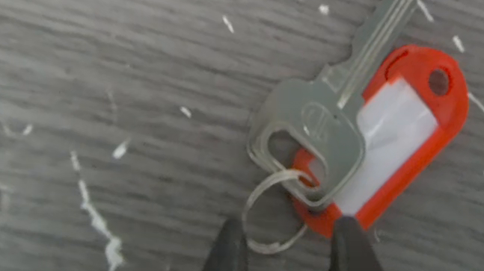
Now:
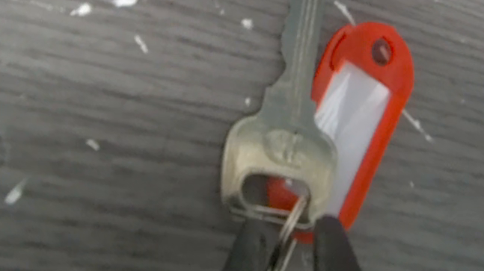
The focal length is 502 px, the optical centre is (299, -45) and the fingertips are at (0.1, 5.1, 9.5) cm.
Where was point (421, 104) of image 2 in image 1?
out of view
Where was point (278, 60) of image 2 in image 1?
[349, 45]
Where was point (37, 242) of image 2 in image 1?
[138, 193]
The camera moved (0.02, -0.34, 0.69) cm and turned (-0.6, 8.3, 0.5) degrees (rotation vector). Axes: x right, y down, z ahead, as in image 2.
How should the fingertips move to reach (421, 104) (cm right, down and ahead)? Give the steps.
Same point in image 1: out of view, so can't triangulate
Depth by eye ≈ 12.4 cm
Right of the camera ≈ 3.0 cm
Down from the camera ≈ 3.4 cm
Offset = (right, down, depth) - fingertips = (3.0, 3.4, 12.4) - (0.1, 5.1, 9.5) = (2.9, -1.7, 2.9) cm
Between the fingers? no
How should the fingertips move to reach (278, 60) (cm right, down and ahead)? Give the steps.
Same point in image 1: (349, 45)
Lens distortion: small
Without the rotation = (349, 45) rotated by (0.6, -8.3, -0.5) degrees = (277, 39)
Disparity in y = 39 - 60 = -21 px
Pixels from centre = 39 - (-45) = 84 px
Depth = (focal length × move down - pixels from centre × move ahead) / disparity = (502 × (-0.34) - 84 × 0.69) / (-21) = (-170.68 - 57.96) / (-21) = -228.64 / (-21) = 10.9 cm
Right of the camera ≈ -0.5 cm
Down from the camera ≈ 2.1 cm
Offset = (right, down, depth) - fingertips = (-0.5, 2.1, 10.9) - (0.1, 5.1, 9.5) = (-0.6, -3.0, 1.4) cm
Between the fingers? no
